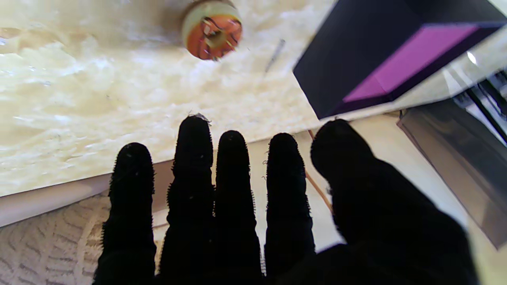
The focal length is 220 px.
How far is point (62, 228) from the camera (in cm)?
30.5
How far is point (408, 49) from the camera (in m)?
0.254
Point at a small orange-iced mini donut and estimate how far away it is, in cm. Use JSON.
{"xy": [212, 30], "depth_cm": 15.7}
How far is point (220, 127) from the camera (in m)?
0.365
